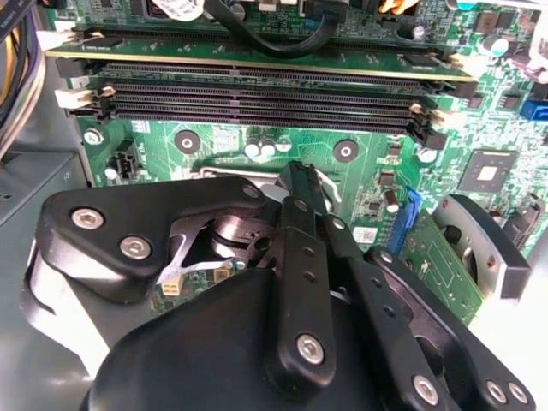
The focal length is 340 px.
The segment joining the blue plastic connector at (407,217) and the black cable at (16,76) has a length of 0.179 meters.
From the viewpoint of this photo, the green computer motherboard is 0.161 meters away.
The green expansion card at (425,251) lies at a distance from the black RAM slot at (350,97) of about 0.078 meters.
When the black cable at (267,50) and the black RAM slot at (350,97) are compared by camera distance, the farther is the black RAM slot.
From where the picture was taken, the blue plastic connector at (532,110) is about 0.142 meters away.
